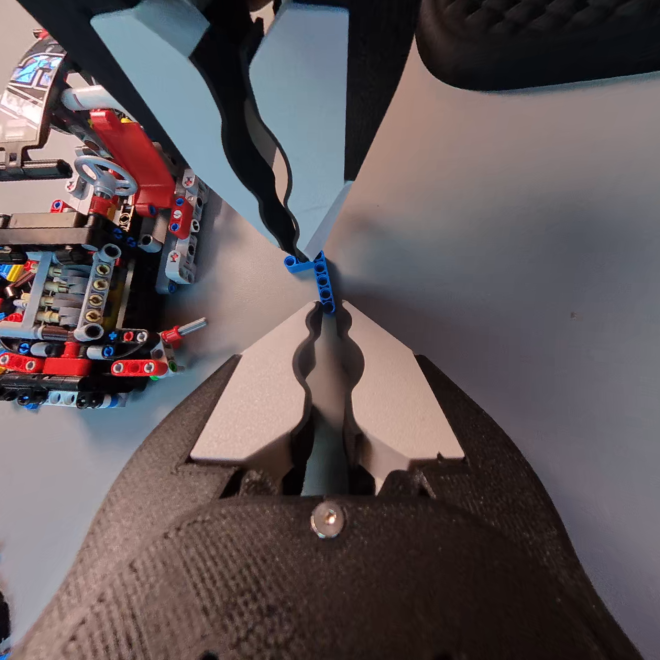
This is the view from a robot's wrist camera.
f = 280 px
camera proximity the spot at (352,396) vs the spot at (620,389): the spot at (352,396)
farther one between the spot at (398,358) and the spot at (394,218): the spot at (394,218)
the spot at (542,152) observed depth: 0.161 m
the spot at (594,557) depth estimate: 0.119 m
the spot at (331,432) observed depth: 0.142 m
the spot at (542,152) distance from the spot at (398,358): 0.165 m
